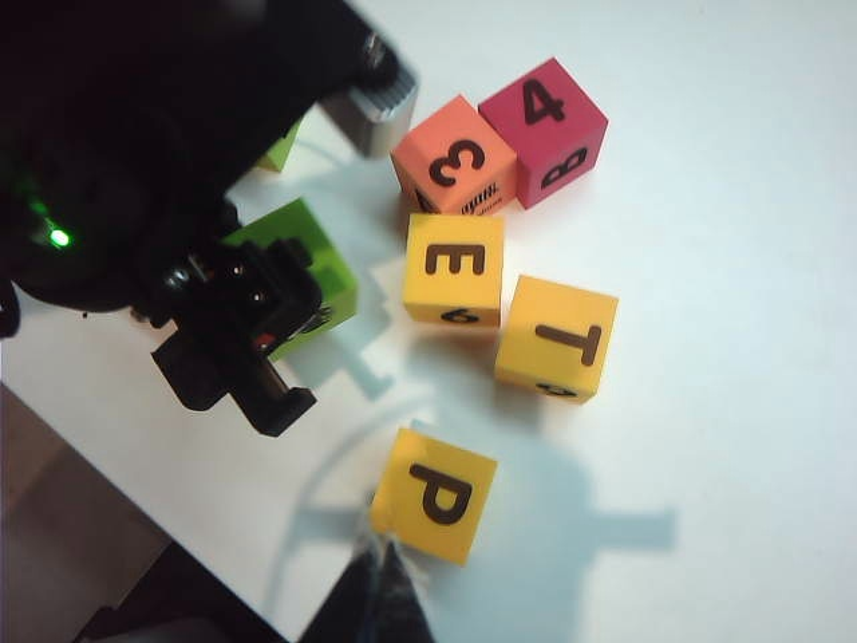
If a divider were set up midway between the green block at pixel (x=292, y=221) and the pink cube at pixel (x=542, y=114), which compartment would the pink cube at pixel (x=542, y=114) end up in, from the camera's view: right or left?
right
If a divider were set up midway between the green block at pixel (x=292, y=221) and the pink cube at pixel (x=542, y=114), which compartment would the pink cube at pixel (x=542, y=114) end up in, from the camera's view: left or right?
right
